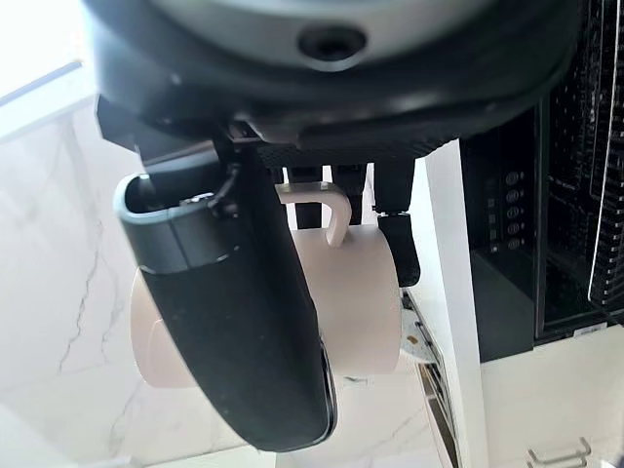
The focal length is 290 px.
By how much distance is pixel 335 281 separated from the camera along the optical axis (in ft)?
0.424

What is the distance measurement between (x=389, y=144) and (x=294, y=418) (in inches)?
3.16

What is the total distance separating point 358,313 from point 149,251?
0.298 feet

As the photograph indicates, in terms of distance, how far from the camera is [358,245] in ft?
0.452

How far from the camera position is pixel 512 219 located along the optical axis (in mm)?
404

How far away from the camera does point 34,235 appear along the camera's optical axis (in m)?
0.796

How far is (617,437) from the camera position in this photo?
2.204 feet

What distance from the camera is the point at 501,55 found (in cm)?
4.7

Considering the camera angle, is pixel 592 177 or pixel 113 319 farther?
pixel 113 319

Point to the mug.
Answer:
[362, 293]

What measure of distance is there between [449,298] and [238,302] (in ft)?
1.382

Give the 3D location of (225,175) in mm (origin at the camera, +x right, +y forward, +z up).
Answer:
(-17, 60, 14)

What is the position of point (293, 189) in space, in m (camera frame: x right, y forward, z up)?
(-0.008, 0.126, 0.024)

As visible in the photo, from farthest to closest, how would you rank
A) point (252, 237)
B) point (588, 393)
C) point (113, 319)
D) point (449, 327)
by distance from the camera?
point (113, 319)
point (588, 393)
point (449, 327)
point (252, 237)

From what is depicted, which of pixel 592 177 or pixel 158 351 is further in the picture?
pixel 592 177

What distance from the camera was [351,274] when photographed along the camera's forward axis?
0.130 m

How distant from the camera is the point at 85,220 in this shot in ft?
2.602

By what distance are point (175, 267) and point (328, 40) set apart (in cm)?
4.9
